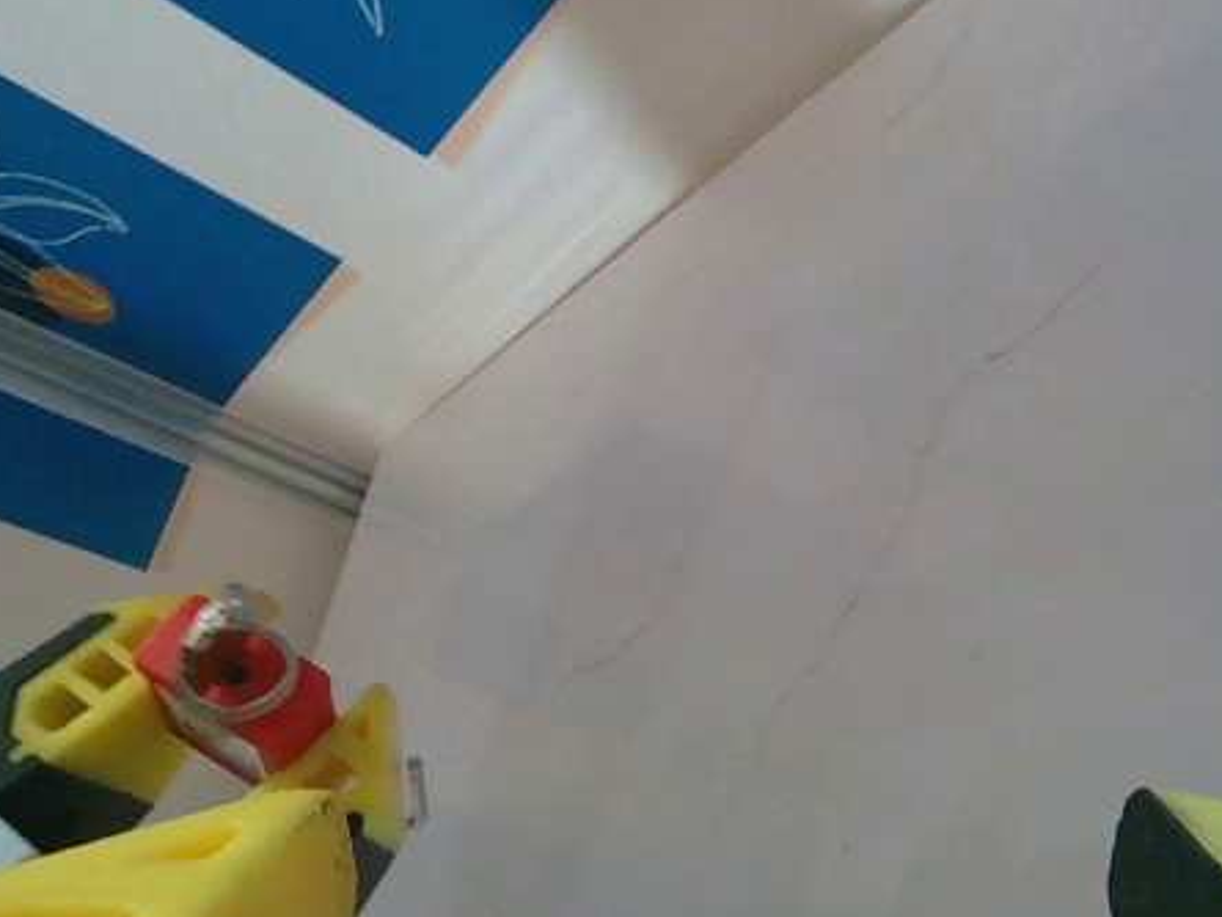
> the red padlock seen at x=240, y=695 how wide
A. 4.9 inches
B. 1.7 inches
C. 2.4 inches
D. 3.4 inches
B. 1.7 inches
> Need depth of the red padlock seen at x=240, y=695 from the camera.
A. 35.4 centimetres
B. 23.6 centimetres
B. 23.6 centimetres
